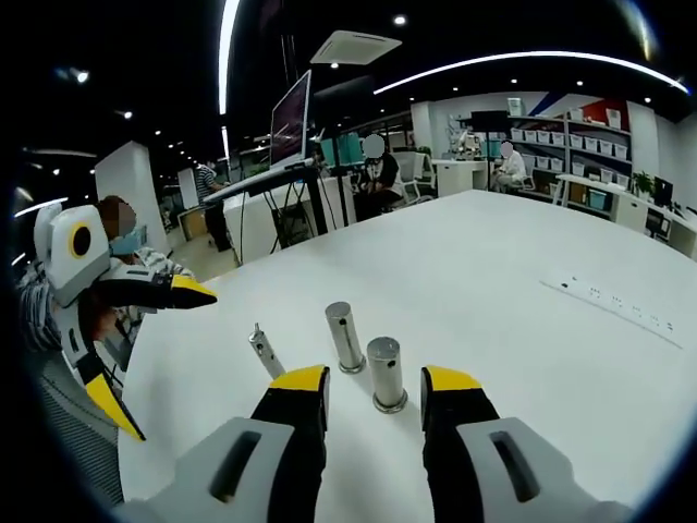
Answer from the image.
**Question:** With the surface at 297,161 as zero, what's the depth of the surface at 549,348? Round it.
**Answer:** -32 cm

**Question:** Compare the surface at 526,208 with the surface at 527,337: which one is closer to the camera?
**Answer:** The surface at 527,337

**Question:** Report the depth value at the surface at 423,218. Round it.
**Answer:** 56 cm

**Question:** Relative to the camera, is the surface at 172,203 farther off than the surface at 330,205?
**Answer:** Yes

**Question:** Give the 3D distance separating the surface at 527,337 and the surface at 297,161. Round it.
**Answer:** 53 cm

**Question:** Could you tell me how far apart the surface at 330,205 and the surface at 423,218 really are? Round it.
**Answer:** 151 cm

